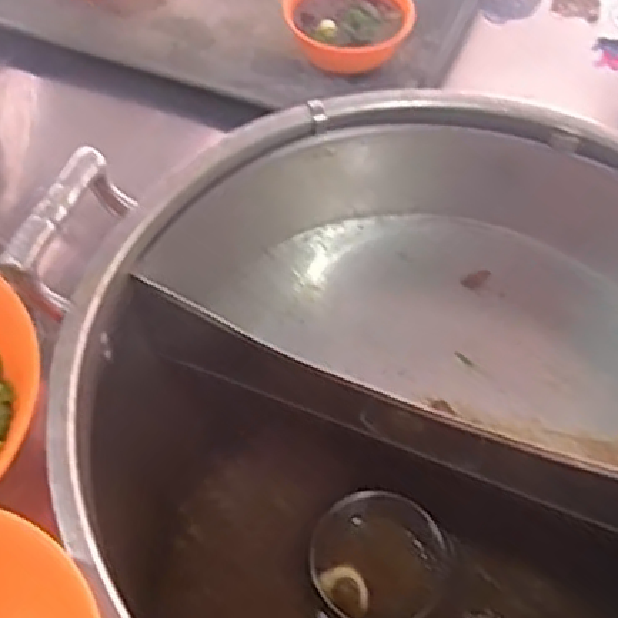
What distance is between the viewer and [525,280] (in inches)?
27.36

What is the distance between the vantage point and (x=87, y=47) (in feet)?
2.394

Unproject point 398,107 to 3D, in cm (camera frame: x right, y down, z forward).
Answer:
(6.5, -14.5, 62.1)

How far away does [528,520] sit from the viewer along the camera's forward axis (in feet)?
2.588

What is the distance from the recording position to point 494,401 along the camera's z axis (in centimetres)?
64.4

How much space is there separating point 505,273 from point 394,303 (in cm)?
9.6

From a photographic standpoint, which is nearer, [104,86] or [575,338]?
[575,338]

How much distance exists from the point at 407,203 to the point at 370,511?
272 millimetres

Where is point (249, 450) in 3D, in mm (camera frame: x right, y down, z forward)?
(-58, 136, 833)

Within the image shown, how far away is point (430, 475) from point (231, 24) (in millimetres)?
452

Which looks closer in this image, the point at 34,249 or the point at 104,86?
the point at 34,249

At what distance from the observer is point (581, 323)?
68.2 cm

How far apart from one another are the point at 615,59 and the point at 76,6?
1.583ft

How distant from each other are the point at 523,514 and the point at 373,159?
35.9 cm

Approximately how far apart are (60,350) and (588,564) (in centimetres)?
50.3

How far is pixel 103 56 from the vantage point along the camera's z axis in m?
0.732

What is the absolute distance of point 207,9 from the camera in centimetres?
77.7

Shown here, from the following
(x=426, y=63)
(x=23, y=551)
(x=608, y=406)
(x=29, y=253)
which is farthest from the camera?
(x=426, y=63)

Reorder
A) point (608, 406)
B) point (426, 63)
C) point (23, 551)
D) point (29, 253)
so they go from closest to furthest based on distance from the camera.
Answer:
point (23, 551) → point (29, 253) → point (608, 406) → point (426, 63)

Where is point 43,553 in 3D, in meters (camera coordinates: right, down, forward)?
(-0.116, 0.107, 0.378)

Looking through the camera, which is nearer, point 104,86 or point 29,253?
point 29,253

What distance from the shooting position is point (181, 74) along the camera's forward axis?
73.8 cm

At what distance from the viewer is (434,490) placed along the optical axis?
81.3 cm
